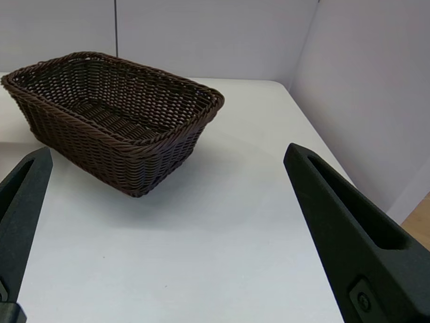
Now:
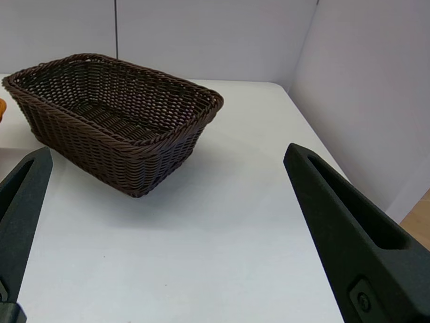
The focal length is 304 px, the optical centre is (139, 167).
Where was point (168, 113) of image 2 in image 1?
[168, 112]
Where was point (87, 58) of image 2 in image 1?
[87, 56]
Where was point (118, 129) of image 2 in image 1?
[118, 128]
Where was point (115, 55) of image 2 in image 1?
[115, 53]
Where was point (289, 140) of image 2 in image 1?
[289, 139]
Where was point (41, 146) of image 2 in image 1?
[41, 145]
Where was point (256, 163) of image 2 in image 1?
[257, 162]
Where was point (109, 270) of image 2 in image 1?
[109, 270]
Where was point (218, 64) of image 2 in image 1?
[219, 62]
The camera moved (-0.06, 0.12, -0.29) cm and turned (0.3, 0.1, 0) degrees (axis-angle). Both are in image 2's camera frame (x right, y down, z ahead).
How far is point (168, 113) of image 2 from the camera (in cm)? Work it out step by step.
In image 1: (168, 112)
Lens distortion: small
Without the rotation = (168, 112) rotated by (-0.3, -0.1, 0) degrees = (167, 114)
Parallax in x = 167 - 168 = -1 px, too small to triangulate
Depth by eye ~ 47.6 cm
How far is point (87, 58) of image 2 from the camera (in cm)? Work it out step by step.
In image 1: (87, 56)
Lens distortion: small
Without the rotation = (87, 56) rotated by (-0.3, -0.1, 0) degrees = (87, 58)
Parallax in x = 87 - 87 = 0 px, too small to triangulate
Depth by eye ~ 54.2 cm
